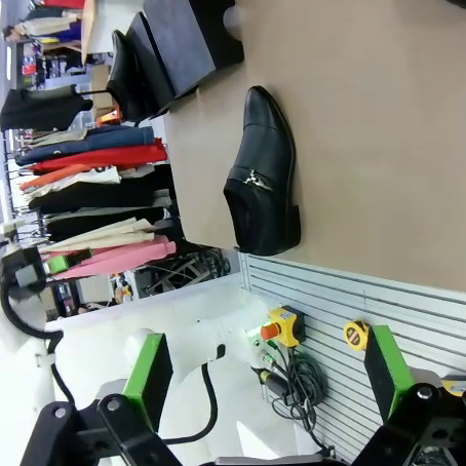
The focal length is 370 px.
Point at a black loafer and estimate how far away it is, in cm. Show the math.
Location: (260, 180)
Edges: (254, 87), (265, 254)
Span in the image = sqrt((265 - 254)**2 + (254 - 87)**2) = 167 px
Actual span ~ 26.8 cm
Distance = focal length * actual span / span in the image = 370 * 26.8 / 167 = 59.4 cm
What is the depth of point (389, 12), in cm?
35.6
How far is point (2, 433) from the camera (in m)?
1.22
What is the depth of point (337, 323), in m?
0.80
